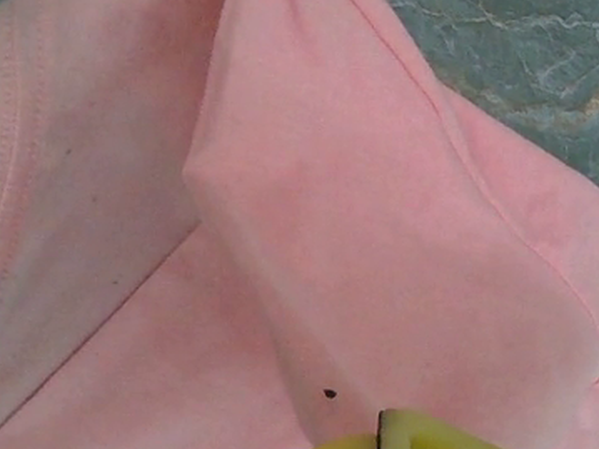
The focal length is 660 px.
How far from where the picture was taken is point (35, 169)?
0.584ft

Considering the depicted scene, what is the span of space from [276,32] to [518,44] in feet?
0.363

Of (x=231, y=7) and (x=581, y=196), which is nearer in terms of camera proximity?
(x=231, y=7)

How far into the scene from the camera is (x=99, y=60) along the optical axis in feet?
0.585

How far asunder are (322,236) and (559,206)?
10.3 cm

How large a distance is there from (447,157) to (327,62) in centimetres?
4.9

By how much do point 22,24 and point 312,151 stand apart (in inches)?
3.15

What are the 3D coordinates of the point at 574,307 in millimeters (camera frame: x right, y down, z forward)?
(101, 31, 233)

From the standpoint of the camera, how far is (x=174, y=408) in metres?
0.206

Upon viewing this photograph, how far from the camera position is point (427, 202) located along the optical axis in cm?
20.2

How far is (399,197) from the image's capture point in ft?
0.654

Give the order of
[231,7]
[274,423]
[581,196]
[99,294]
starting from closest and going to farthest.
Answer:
[231,7] → [99,294] → [274,423] → [581,196]

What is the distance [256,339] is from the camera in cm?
21.4

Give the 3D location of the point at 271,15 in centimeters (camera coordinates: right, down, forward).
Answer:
(-0.7, -5.7, 17.8)

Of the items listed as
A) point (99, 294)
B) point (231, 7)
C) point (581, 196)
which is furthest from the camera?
point (581, 196)

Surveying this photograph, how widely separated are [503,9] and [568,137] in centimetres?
6.0

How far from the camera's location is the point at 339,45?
0.608 feet

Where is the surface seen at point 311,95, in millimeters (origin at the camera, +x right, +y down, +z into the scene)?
(4, -36, 185)

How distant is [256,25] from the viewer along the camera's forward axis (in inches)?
6.96

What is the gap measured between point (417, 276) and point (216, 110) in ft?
0.266

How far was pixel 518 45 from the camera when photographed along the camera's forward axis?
242mm

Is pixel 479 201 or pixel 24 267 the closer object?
pixel 24 267

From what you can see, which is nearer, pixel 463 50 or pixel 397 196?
pixel 397 196
